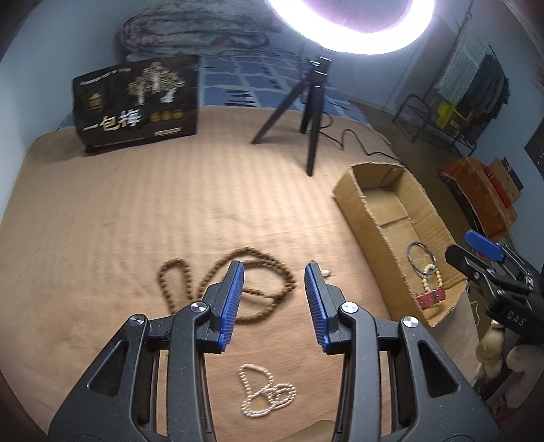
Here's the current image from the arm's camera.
1. Work out how far the black printed bag seen at (135, 102) is from point (402, 208). [cm] Answer in a sentence.
From the black printed bag seen at (135, 102) to point (402, 208) it is 52.6 cm.
2. need distance point (316, 140) to point (216, 48)
[cm] Answer in a sentence.
The actual distance between point (316, 140) and point (216, 48) is close to 82.0 cm.
3. I need to know: is point (402, 208) nearer the camera than the black printed bag seen at (135, 102) is? Answer yes or no.
no
4. Depth-wise, point (206, 279) or point (295, 269): which comes first? Answer in a sentence.
Out of point (206, 279) and point (295, 269), closest to the camera is point (206, 279).
5. What's the distance to point (112, 91) from the camera position (cm)? Answer in a sentence.
In camera coordinates, point (112, 91) has a depth of 22.0 cm.
6. Checking: how far is point (112, 91) from point (421, 67) (cm)? Answer in a sentence.
From point (112, 91) to point (421, 67) it is 238.2 cm.
7. Depth of point (421, 67) from the viewer (cm)? Answer in a sentence.
The camera sees point (421, 67) at a depth of 127.6 cm.
8. how far is point (206, 279) from point (295, 269) in real life
[cm] Answer in a sentence.
Between point (295, 269) and point (206, 279), the distance is 10.7 cm.
